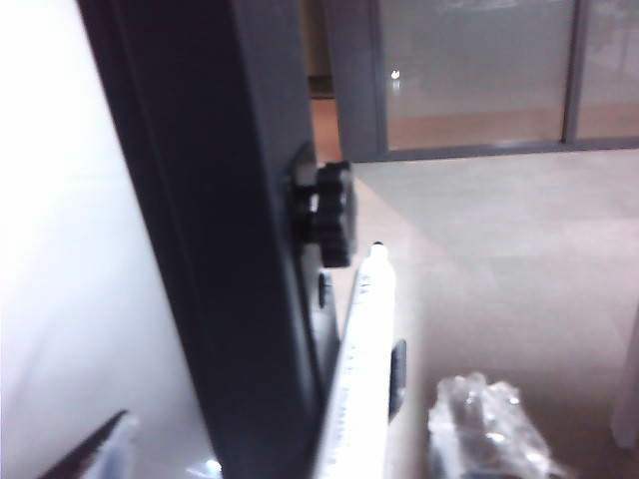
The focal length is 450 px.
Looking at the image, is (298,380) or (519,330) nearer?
(298,380)

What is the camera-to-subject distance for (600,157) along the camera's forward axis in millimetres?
2564

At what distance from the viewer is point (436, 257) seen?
5.933 feet

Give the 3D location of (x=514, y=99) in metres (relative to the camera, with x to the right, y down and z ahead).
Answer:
(1.100, -0.807, 2.650)

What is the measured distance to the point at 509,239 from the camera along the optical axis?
1.883 m

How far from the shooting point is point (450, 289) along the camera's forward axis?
5.289 feet

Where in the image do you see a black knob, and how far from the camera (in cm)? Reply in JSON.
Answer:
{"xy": [325, 212], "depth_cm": 9.1}

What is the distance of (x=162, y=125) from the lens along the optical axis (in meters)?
0.079

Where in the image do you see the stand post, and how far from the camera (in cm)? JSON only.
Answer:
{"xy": [231, 249], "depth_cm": 8.9}

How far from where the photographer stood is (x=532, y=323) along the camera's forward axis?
4.636 ft

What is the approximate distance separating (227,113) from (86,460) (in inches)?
2.64

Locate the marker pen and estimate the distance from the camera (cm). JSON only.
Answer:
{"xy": [361, 359], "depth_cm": 11.8}

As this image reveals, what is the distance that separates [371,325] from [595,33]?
2936 millimetres

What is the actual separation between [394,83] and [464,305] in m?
1.667

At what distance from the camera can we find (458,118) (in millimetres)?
2745

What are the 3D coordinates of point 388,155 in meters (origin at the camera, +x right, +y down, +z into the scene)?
(0.406, -0.529, 2.891)

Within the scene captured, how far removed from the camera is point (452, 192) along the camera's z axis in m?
2.365

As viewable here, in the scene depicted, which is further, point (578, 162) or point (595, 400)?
point (578, 162)

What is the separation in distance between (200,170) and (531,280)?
1709 mm

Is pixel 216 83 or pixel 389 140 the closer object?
pixel 216 83
